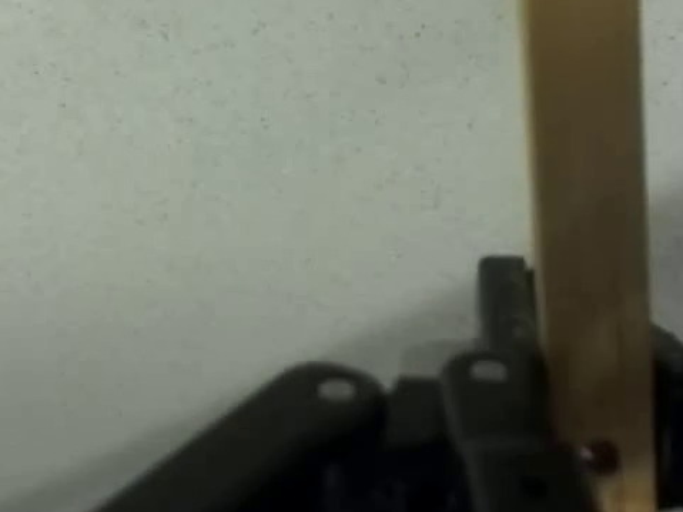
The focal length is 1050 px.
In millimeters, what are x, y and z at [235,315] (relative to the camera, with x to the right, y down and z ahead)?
(-56, 31, 556)

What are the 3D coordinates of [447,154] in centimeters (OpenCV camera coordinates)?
(4.6, -4.4, 45.1)

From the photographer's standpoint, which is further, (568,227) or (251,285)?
(251,285)

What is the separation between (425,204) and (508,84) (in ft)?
0.278

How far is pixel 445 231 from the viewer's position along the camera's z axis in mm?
504

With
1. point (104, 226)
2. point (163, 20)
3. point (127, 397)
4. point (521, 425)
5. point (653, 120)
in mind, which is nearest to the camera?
point (521, 425)

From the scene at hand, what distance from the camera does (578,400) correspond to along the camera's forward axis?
12.9 cm

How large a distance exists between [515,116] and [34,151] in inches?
7.78

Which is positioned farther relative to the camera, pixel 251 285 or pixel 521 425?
pixel 251 285

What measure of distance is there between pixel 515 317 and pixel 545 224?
24 mm

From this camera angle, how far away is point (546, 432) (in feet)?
0.373

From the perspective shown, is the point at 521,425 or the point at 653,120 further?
the point at 653,120

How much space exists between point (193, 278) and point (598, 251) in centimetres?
41.0

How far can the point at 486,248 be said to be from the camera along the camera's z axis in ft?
1.705

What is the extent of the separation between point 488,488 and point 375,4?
0.957 ft

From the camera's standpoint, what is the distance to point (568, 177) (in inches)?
4.70

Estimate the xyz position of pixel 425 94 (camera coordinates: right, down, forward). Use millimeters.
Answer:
(34, -65, 416)

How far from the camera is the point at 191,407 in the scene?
0.643 metres

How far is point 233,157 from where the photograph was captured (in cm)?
43.9

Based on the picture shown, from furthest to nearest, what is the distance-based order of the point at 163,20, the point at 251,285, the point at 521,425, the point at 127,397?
the point at 127,397, the point at 251,285, the point at 163,20, the point at 521,425

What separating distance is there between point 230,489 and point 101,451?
0.613 m

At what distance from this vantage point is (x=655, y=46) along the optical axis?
1.322ft

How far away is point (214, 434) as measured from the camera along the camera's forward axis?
115 mm
